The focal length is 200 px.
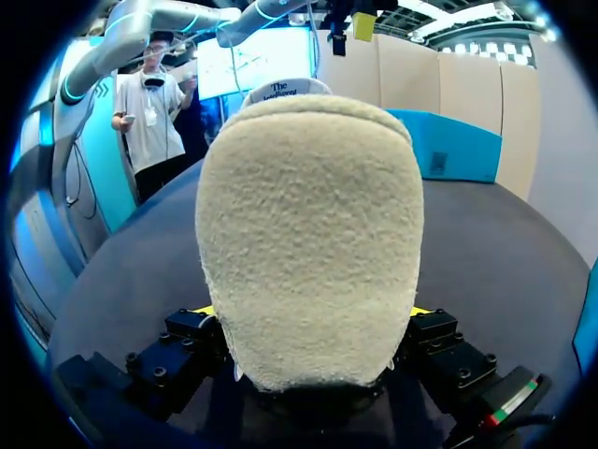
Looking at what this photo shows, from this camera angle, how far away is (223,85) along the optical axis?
1272 mm

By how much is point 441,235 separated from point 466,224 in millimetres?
63

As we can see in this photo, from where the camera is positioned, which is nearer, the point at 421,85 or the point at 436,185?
the point at 436,185

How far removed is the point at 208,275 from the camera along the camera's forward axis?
0.06 meters

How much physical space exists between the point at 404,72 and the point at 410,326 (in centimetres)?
235.4

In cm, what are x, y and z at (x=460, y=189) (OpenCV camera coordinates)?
(30.3, -8.4, 31.5)

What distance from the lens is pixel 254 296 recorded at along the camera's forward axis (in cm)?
5.3

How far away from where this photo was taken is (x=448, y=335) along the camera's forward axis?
0.196 ft

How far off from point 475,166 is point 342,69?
178.0 centimetres

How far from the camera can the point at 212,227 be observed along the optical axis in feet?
0.17

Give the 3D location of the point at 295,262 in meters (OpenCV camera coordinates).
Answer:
(-0.004, 0.008, 0.051)

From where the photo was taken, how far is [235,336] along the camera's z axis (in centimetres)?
5.7

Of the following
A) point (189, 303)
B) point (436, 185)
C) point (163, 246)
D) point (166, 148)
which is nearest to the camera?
point (189, 303)

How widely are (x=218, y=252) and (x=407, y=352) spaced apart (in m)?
0.08

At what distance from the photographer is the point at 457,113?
1.45 metres

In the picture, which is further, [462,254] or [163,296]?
[462,254]

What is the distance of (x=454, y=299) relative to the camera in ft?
0.40

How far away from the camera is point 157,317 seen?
0.12 metres

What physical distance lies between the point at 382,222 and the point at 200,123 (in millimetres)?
2217

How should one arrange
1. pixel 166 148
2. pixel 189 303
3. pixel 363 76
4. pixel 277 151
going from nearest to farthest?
pixel 277 151 < pixel 189 303 < pixel 166 148 < pixel 363 76

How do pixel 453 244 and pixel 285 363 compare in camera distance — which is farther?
pixel 453 244

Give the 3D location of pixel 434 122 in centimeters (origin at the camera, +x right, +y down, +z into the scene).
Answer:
(23.6, -20.8, 28.3)

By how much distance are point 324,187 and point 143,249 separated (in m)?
0.28
